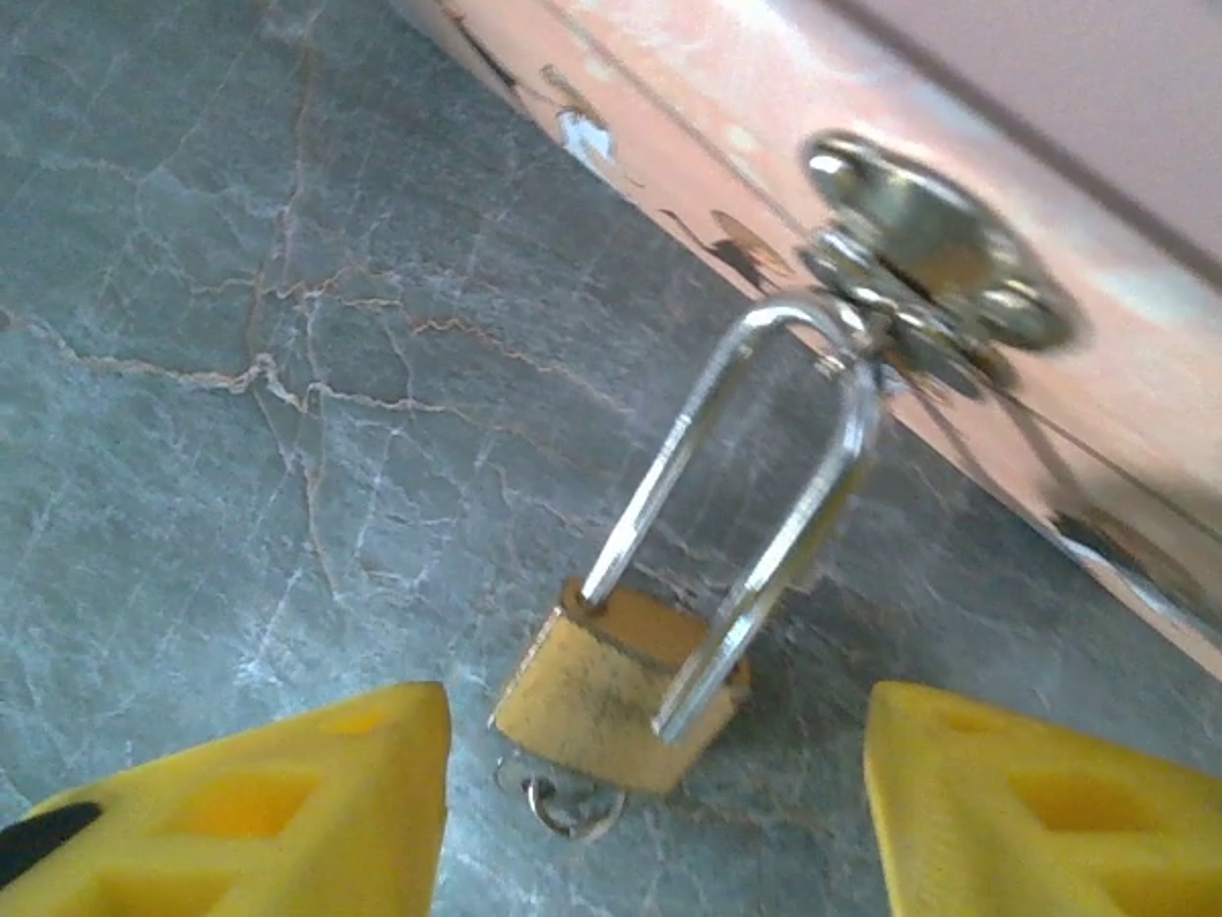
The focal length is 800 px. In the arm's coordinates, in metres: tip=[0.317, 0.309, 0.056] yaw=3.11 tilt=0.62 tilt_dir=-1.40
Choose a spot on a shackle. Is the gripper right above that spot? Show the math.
Shackle: at (804, 521)
Spot straight below the gripper: (662, 721)
Gap right in the image ≈ 0.016 m
Gap up in the image ≈ 0.024 m
Image right, in the arm's axes = (cos(yaw), sin(yaw)) = (cos(3.11), sin(3.11)) = (-1.000, 0.032)
Image up, in the arm's axes = (-sin(yaw), cos(yaw)) = (-0.032, -1.000)
Move = gap right × image right + gap up × image up = 0.016 × (-1.000, 0.032) + 0.024 × (-0.032, -1.000) = (-0.017, -0.023) m
New position = tip + move = (0.317, 0.309) + (-0.017, -0.023) = (0.300, 0.286) m
Distance to move = √((-0.017)² + (-0.023)²) = 0.029 m
Lined up (within 0.02 m)? 0.029 ≥ 0.02, so no
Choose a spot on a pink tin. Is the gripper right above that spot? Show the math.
Pink tin: at (671, 64)
Spot straight below the gripper: (662, 721)
Gap right in the image ≈ 0.006 m
Gap up in the image ≈ 0.062 m
Image right, in the arm's axes = (cos(yaw), sin(yaw)) = (cos(3.11), sin(3.11)) = (-1.000, 0.032)
Image up, in the arm's axes = (-sin(yaw), cos(yaw)) = (-0.032, -1.000)
Move = gap right × image right + gap up × image up = 0.006 × (-1.000, 0.032) + 0.062 × (-0.032, -1.000) = (-0.008, -0.062) m
New position = tip + move = (0.317, 0.309) + (-0.008, -0.062) = (0.309, 0.247) m
Distance to move = √((-0.008)² + (-0.062)²) = 0.063 m
Lined up (within 0.02 m)? 0.063 ≥ 0.02, so no
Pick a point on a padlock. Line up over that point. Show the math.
Padlock: at (611, 690)
Spot straight below the gripper: (662, 721)
Gap right in the image ≈ -0.009 m
Gap up in the image ≈ 0.002 m
Image right, in the arm's axes = (cos(yaw), sin(yaw)) = (cos(3.11), sin(3.11)) = (-1.000, 0.032)
Image up, in the arm's axes = (-sin(yaw), cos(yaw)) = (-0.032, -1.000)
Move = gap right × image right + gap up × image up = -0.009 × (-1.000, 0.032) + 0.002 × (-0.032, -1.000) = (0.009, -0.002) m
New position = tip + move = (0.317, 0.309) + (0.009, -0.002) = (0.326, 0.307) m
Distance to move = √(0.009² + (-0.002)²) = 0.009 m
Already lined up (within 0.02 m)? 0.009 < 0.02, so yes
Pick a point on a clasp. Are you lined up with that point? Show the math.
Clasp: at (926, 267)
Spot straight below the gripper: (662, 721)
Gap right in the image ≈ 0.026 m
Gap up in the image ≈ 0.042 m
Image right, in the arm's axes = (cos(yaw), sin(yaw)) = (cos(3.11), sin(3.11)) = (-1.000, 0.032)
Image up, in the arm's axes = (-sin(yaw), cos(yaw)) = (-0.032, -1.000)
Move = gap right × image right + gap up × image up = 0.026 × (-1.000, 0.032) + 0.042 × (-0.032, -1.000) = (-0.027, -0.041) m
New position = tip + move = (0.317, 0.309) + (-0.027, -0.041) = (0.290, 0.268) m
Distance to move = √((-0.027)² + (-0.041)²) = 0.049 m
Lined up (within 0.02 m)? 0.049 ≥ 0.02, so no
